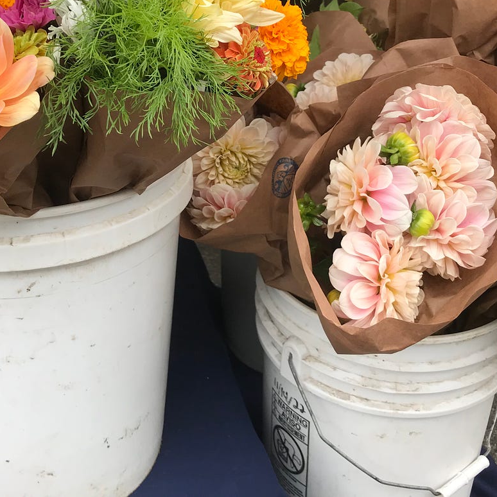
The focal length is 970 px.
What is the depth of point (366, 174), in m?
0.903
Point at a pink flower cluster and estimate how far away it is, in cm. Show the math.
Position in the image: (409, 203)
Edges: (361, 325), (454, 89)
Size in the image = √((454 − 361)² + (325 − 89)²) = 254 px
True size ≈ 23.5 cm
Depth = focal length × true size / size in the image = 970 × 23.5 / 254 = 89.7 cm
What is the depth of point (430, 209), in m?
0.895
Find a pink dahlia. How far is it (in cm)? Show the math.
Position in the image: (432, 111)
Edges: (381, 108), (484, 117)
Size in the image = √((484 − 381)² + (117 − 108)²) = 103 px
True size ≈ 9.9 cm
Depth = focal length × true size / size in the image = 970 × 9.9 / 103 = 93.2 cm
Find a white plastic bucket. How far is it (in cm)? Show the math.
Position in the image: (241, 307)
Edges: (234, 251), (250, 367)
Size in the image = √((250 − 234)² + (367 − 251)²) = 117 px
True size ≈ 16.3 cm
Depth = focal length × true size / size in the image = 970 × 16.3 / 117 = 135.1 cm
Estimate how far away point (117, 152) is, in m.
0.820
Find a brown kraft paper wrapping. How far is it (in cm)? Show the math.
Position in the image: (435, 289)
Edges: (359, 350), (474, 76)
Size in the image = √((474 − 359)² + (350 − 76)²) = 297 px
True size ≈ 28.2 cm
Depth = focal length × true size / size in the image = 970 × 28.2 / 297 = 92.1 cm
